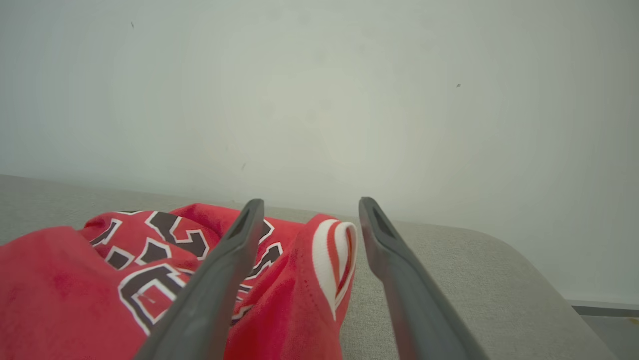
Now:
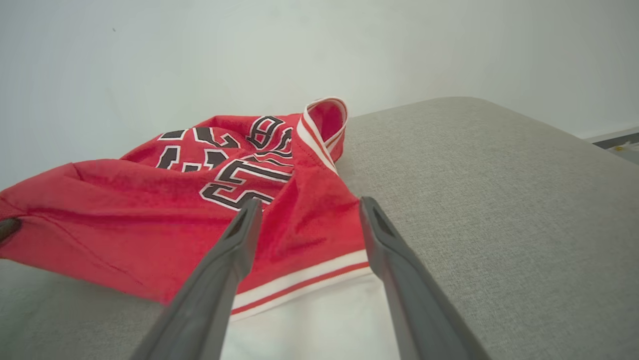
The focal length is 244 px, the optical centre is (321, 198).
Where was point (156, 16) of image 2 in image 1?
[188, 37]
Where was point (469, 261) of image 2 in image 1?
out of view
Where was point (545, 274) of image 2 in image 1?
out of view
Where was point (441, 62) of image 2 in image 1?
[490, 181]
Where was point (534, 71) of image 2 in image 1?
[589, 221]
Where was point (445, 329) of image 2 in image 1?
on the gripper
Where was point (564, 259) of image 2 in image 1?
out of view
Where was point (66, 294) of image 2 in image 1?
out of view
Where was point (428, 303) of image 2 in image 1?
on the gripper
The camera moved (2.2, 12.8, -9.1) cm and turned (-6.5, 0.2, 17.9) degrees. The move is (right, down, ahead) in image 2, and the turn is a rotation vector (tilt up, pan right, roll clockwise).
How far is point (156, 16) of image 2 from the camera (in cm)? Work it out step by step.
Same point in image 1: (188, 37)
Lens distortion: too large to triangulate
Depth by eye ~ 46.8 cm
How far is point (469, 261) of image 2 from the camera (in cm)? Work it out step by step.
Same point in image 1: out of view, so can't triangulate
Depth by eye ~ 17.4 cm
